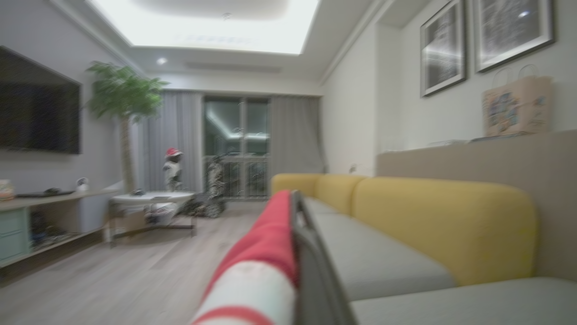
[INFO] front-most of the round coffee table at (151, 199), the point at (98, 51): round coffee table at (151, 199)
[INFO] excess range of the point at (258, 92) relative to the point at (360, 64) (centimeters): 138
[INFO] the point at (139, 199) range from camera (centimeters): 213
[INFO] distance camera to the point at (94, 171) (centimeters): 250
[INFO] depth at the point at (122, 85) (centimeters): 257
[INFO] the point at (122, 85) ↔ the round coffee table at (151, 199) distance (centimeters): 144
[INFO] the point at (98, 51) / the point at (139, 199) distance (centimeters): 188
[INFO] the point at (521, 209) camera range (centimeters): 79
